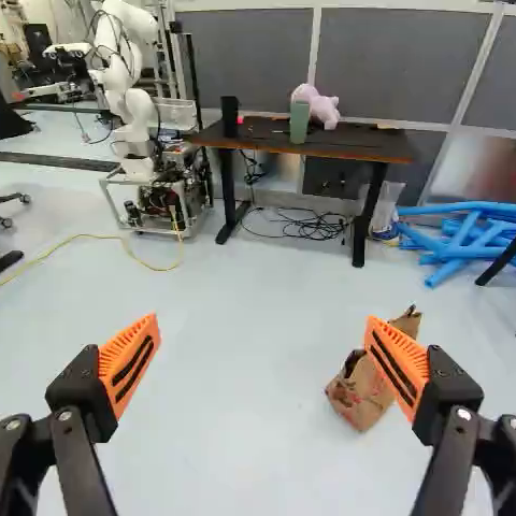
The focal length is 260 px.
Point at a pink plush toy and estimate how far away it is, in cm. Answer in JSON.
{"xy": [318, 106], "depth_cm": 138.7}
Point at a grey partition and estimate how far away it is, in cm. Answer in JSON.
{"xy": [382, 65], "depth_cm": 138.3}
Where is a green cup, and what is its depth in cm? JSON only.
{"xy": [298, 122], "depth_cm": 116.0}
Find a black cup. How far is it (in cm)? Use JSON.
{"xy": [230, 117], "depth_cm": 127.0}
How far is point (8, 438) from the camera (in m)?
0.094
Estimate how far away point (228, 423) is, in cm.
89.8
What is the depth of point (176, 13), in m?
1.446
